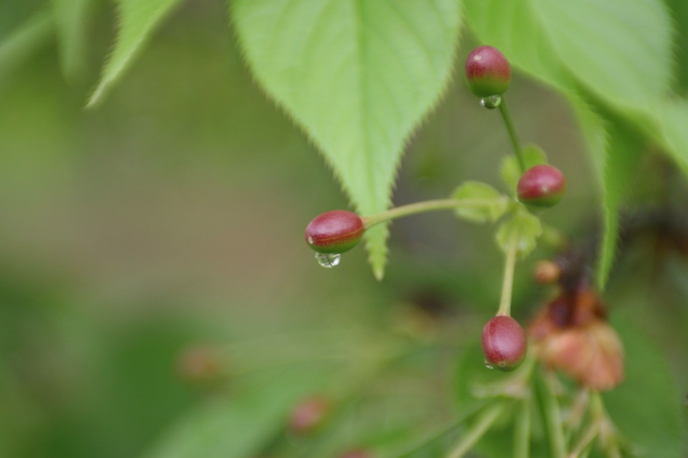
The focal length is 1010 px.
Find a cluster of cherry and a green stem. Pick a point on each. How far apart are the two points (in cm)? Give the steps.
Cluster of cherry: pixel (528, 192), depth: about 16.6 cm
Green stem: pixel (423, 208), depth: about 17.2 cm
Gap in the image plane: about 1.7 cm
Depth gap = 17.2 - 16.6 = 0.6 cm
Total distance = sqrt(gap in the image plane^2 + depth gap^2) = sqrt(1.7^2 + 0.6^2) = 1.8 cm
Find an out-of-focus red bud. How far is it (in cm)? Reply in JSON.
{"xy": [580, 340], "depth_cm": 20.3}
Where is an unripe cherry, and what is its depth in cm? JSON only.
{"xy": [334, 232], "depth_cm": 16.1}
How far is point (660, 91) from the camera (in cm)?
18.2
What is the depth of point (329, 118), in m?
0.171
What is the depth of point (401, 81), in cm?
17.2
